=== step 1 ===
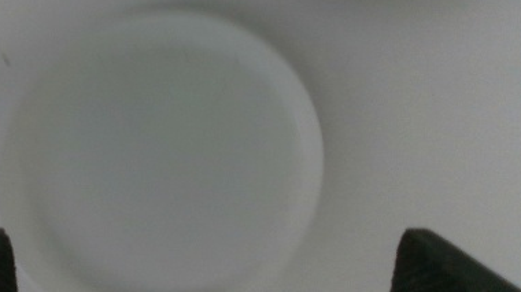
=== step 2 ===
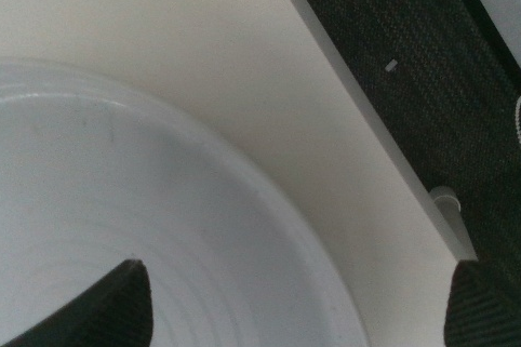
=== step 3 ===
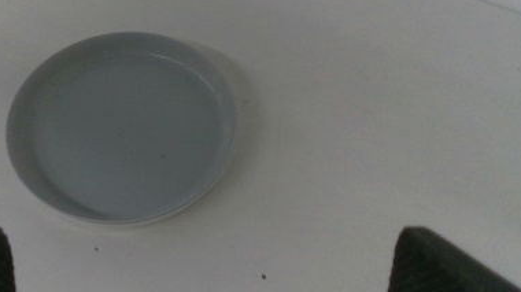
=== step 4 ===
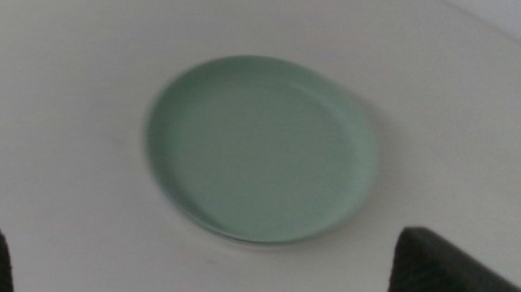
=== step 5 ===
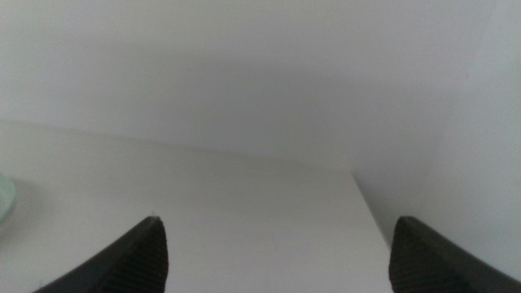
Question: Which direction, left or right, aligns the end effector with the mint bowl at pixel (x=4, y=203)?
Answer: left

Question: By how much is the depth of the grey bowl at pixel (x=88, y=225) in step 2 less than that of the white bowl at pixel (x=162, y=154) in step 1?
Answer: 203 mm

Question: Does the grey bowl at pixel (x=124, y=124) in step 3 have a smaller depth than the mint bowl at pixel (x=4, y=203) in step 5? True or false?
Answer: false

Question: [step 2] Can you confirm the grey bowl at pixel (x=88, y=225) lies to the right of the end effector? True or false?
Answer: false

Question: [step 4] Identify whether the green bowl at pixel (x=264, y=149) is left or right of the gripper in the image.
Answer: right

